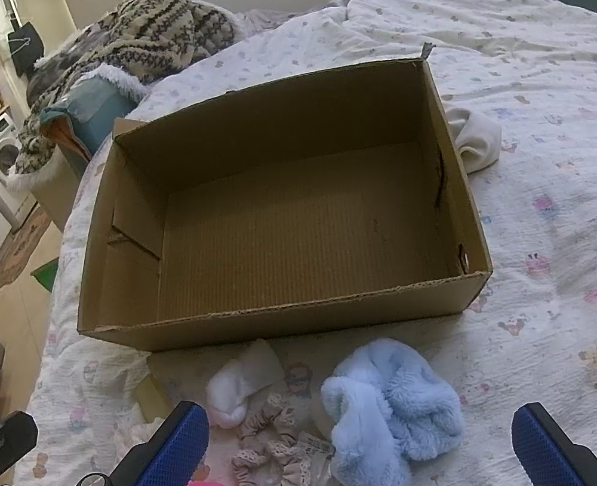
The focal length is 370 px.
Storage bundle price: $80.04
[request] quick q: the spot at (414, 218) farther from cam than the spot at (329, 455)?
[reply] Yes.
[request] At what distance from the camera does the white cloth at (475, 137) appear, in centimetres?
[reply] Around 32.5 centimeters.
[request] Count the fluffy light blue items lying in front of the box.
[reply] one
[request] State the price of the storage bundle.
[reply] $80.04
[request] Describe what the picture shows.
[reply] An open, empty cardboard box sits on a bed with patterned white bedding, with a fluffy blue item, a beige scrunchie and other small soft items in front of it.
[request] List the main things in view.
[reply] cardboard box, fluffy blue item, beige scrunchie, white cloth items, patterned bedding, blanket
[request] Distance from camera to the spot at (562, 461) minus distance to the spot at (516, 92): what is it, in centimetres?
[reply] Around -41.2 centimeters.
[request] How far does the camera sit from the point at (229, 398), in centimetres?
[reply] Around 22.3 centimeters.
